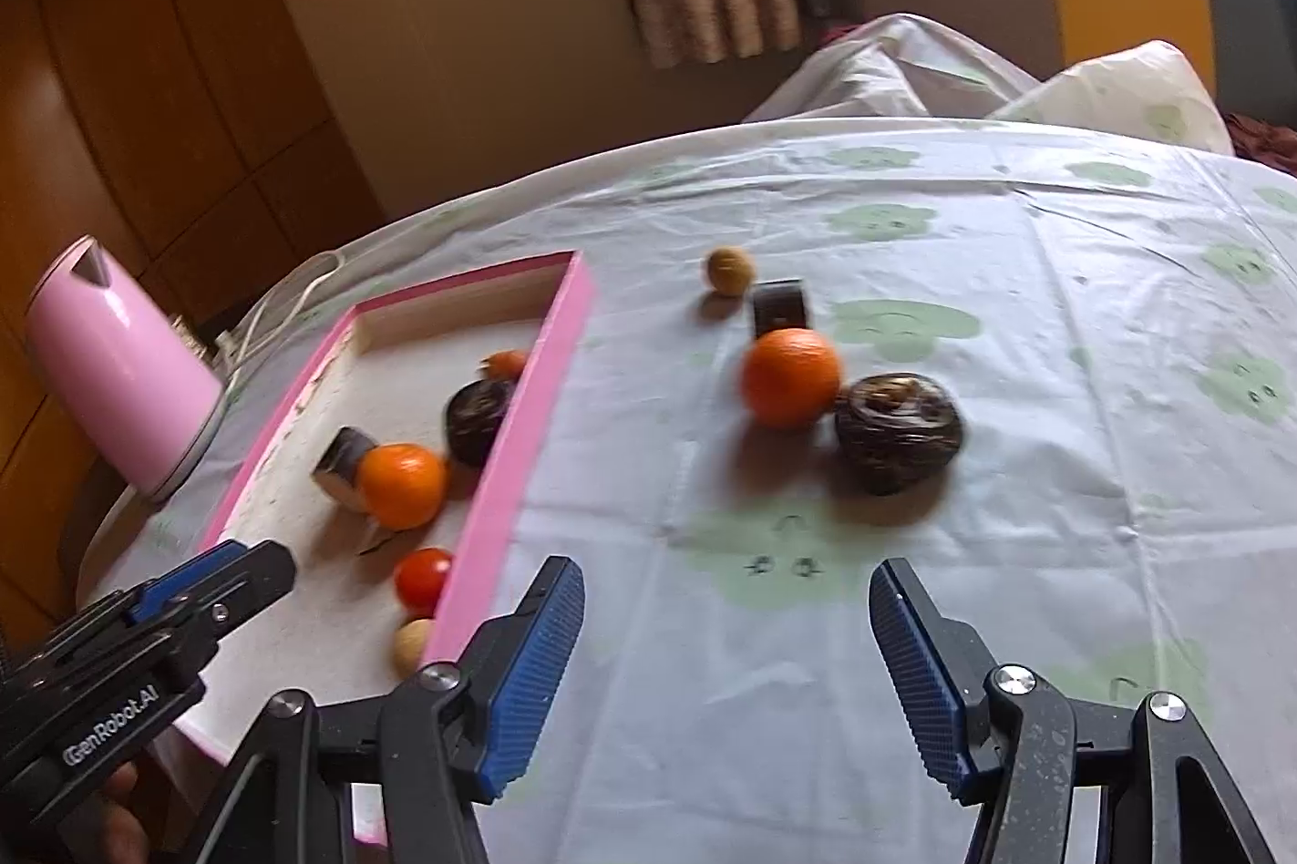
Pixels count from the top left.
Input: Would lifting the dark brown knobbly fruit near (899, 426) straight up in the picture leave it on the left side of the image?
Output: no
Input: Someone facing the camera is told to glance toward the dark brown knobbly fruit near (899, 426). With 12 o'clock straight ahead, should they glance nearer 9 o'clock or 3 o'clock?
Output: 9 o'clock
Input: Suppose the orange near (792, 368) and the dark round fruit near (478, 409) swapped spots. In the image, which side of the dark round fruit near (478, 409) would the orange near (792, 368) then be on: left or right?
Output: left
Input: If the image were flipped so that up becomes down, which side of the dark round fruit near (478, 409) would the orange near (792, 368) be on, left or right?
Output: right
